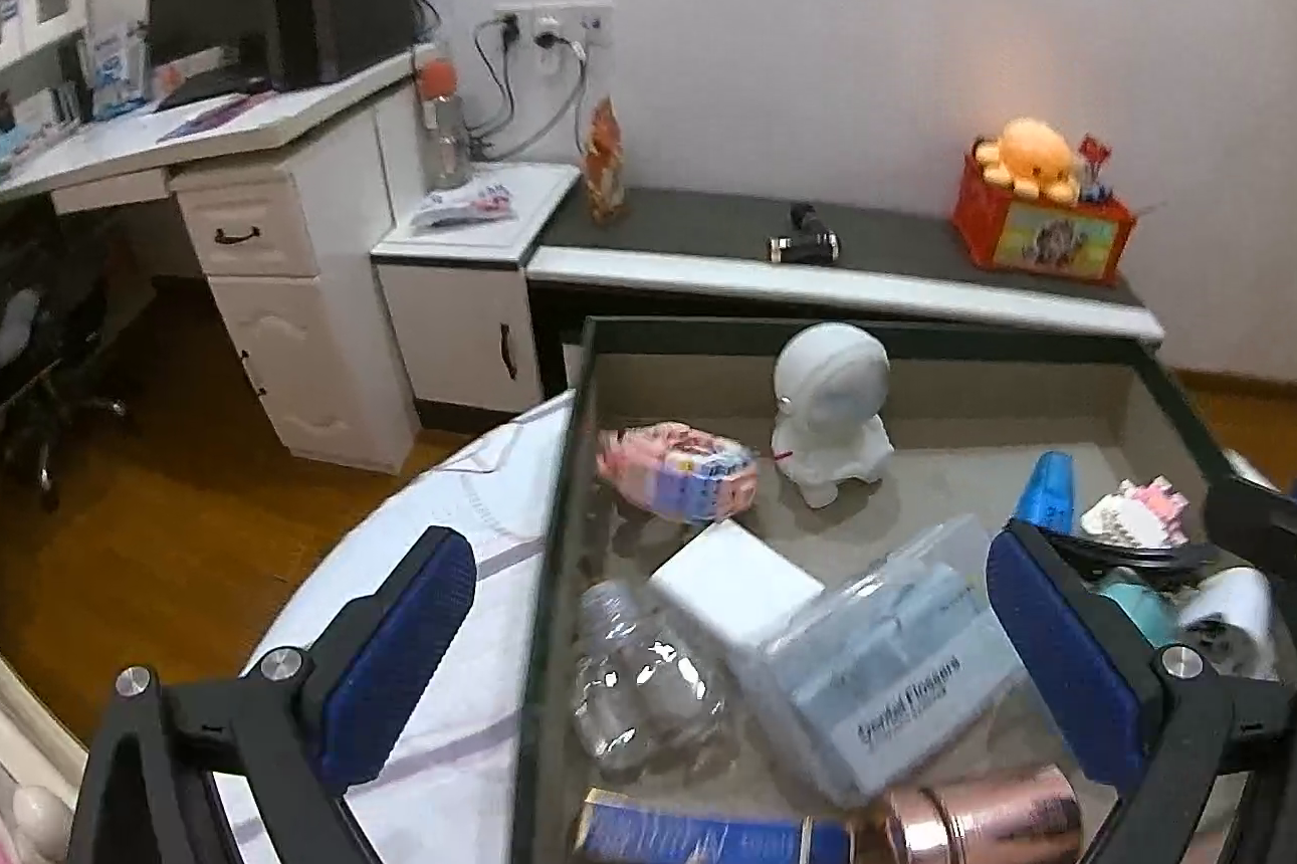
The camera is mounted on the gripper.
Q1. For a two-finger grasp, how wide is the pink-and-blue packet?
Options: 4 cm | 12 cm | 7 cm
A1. 4 cm

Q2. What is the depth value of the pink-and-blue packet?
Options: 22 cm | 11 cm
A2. 22 cm

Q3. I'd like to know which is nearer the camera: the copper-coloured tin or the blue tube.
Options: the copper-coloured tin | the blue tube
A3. the copper-coloured tin

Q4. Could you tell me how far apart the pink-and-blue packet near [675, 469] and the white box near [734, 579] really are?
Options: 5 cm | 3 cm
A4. 5 cm

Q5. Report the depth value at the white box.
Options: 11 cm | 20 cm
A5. 20 cm

